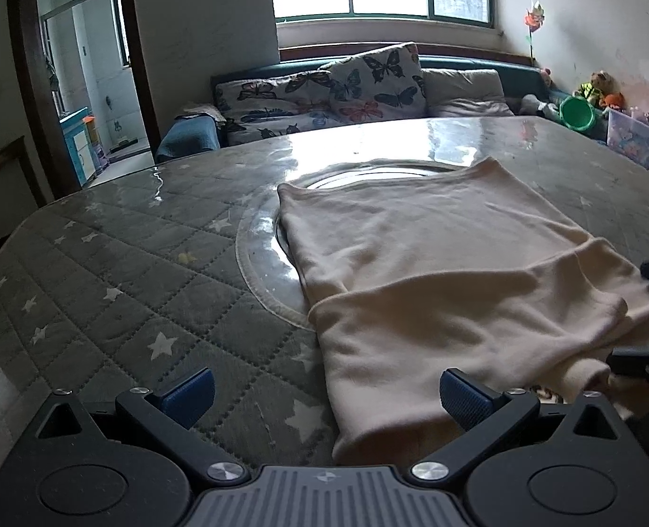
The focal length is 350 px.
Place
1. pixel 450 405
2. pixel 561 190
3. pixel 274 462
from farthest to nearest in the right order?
pixel 561 190 > pixel 274 462 > pixel 450 405

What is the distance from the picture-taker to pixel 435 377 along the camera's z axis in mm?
172

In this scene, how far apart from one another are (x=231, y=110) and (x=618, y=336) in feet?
5.92

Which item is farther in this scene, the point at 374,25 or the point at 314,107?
the point at 374,25

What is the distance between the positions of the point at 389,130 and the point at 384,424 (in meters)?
0.55

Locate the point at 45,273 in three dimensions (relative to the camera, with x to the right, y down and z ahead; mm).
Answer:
(-333, 5, 319)

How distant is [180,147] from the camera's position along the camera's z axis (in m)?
1.16

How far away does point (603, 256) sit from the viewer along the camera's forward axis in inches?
9.38

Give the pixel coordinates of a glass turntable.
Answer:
(373, 172)

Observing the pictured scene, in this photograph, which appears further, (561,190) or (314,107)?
(314,107)

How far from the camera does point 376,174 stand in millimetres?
429

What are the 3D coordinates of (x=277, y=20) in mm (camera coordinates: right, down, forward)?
(-357, -1803, 2114)

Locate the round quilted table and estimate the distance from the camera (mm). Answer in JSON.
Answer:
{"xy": [104, 275], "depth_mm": 301}

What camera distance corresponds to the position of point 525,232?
0.31 metres

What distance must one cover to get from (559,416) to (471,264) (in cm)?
21.3

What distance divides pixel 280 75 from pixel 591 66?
207.6cm

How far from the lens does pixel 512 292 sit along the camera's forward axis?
221 mm

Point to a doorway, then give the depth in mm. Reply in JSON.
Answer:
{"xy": [85, 109], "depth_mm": 2485}

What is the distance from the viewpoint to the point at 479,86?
1.79 metres

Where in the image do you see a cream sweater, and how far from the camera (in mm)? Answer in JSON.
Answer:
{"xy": [444, 275], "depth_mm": 220}

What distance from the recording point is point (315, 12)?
2168mm
